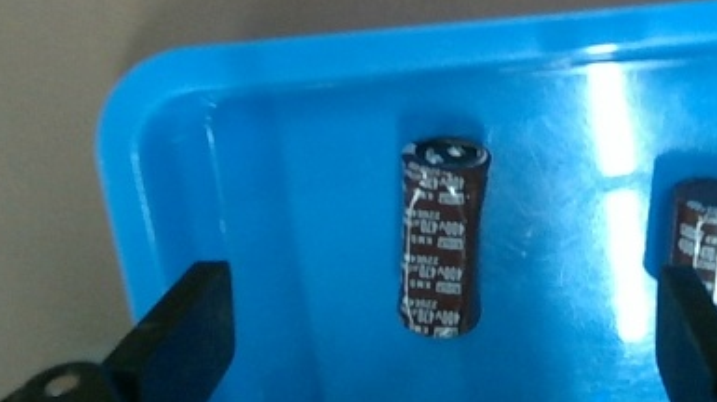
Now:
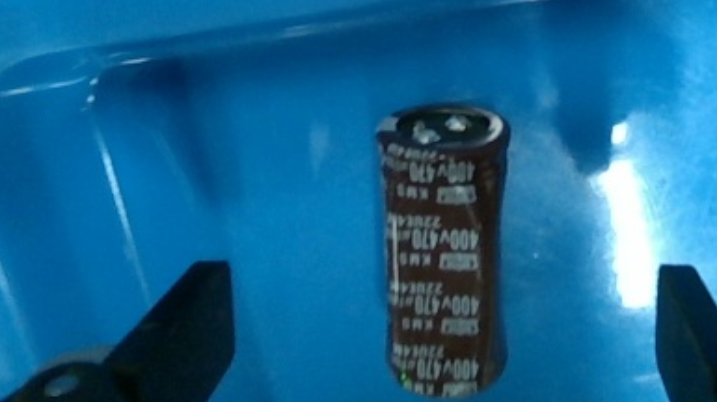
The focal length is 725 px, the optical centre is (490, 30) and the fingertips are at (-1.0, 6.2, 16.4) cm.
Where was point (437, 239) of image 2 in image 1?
[437, 227]
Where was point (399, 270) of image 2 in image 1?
[410, 247]
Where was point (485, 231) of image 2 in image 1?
[468, 224]
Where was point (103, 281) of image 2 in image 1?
[206, 243]
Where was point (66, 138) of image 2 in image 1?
[191, 145]
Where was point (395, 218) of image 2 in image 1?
[410, 211]
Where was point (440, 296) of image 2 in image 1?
[436, 266]
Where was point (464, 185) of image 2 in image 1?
[457, 192]
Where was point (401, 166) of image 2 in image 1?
[416, 177]
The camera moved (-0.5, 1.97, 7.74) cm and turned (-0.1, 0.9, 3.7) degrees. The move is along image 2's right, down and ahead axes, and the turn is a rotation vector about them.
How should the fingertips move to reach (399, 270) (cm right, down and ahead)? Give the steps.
Same point in image 1: (410, 247)
Lens distortion: small
Without the rotation = (410, 247) rotated by (0.1, -0.9, -3.7) degrees = (413, 251)
Shift in y = 251 − 270 = -19 px
Pixels from centre = 251 − 30 = 221 px
Depth = (focal length × move down − pixels from centre × move ahead) ÷ shift = (725 × 1.97 − 221 × 7.74) ÷ (-19) = (1428.25 − 1710.54) ÷ (-19) = -282.29 ÷ (-19) = 14.9 cm
Right of the camera = (x − centre x) × depth ÷ focal length = (399 − 490) × 14.9 ÷ 725 = -1.9 cm
Down from the camera = (y − centre y) × depth ÷ focal length = (270 − 30) × 14.9 ÷ 725 = 4.9 cm
From the fingertips = (right, down, depth) − fingertips = (-1.9, 4.9, 14.9) − (-1.0, 6.2, 16.4) = (-0.9, -1.3, -1.5) cm
Is that point where the fingertips would close? maybe
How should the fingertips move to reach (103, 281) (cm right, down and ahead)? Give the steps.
Same point in image 1: (206, 243)
Lens distortion: small
Without the rotation = (206, 243) rotated by (0.1, -0.9, -3.7) degrees = (207, 261)
Shift in x = 207 − 103 = 104 px
Pixels from centre = 207 − 490 = -283 px
Depth = (focal length × move right − pixels from centre × move ahead) ÷ shift = (725 × (-0.5) − (-283) × 7.74) ÷ 104 = (-362.5 − (-2190.42)) ÷ 104 = 1827.92 ÷ 104 = 17.6 cm
Right of the camera = (x − centre x) × depth ÷ focal length = (103 − 490) × 17.6 ÷ 725 = -9.4 cm
Down from the camera = (y − centre y) × depth ÷ focal length = (281 − 30) × 17.6 ÷ 725 = 6.1 cm
From the fingertips = (right, down, depth) − fingertips = (-9.4, 6.1, 17.6) − (-1.0, 6.2, 16.4) = (-8.4, -0.1, 1.2) cm
Is that point where the fingertips would close? no
